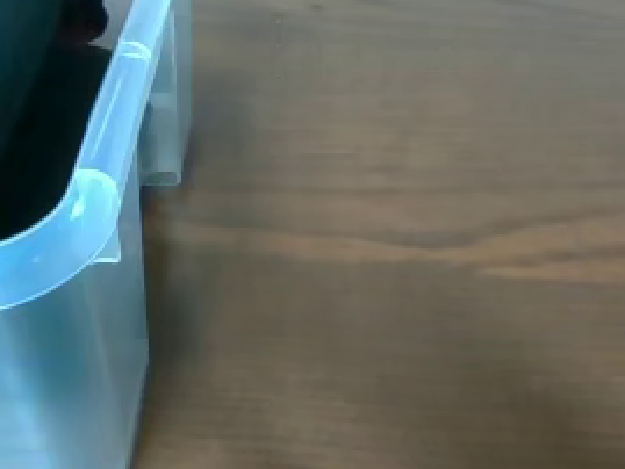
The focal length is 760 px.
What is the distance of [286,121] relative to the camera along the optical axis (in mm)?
408

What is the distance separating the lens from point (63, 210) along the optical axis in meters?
0.152

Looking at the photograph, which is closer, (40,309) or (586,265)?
(40,309)

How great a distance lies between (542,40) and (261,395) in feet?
1.006

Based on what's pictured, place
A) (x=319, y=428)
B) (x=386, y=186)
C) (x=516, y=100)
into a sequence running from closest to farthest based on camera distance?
(x=319, y=428) → (x=386, y=186) → (x=516, y=100)

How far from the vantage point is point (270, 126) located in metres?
0.404

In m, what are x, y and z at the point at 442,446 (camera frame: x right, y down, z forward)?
(0.044, 0.073, 0.268)

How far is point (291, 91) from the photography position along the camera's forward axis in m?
0.429

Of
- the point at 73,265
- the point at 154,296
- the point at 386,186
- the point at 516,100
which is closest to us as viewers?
the point at 73,265

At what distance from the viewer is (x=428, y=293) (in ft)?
1.046

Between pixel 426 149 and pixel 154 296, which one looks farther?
pixel 426 149

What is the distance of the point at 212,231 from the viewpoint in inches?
13.63

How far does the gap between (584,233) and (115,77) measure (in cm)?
23.7

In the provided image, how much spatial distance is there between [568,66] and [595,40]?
4.0cm

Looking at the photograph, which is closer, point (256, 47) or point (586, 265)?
point (586, 265)

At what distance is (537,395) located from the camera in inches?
11.17

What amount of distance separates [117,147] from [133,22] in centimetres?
6.0

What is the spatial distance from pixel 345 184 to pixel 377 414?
0.424 feet

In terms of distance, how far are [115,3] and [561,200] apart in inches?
9.08

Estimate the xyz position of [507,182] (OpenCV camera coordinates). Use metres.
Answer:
(0.094, -0.026, 0.373)

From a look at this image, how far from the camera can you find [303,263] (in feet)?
1.088

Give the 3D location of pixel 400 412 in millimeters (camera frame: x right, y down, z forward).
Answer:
(31, 64, 278)

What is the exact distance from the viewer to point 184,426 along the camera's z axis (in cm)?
27.2
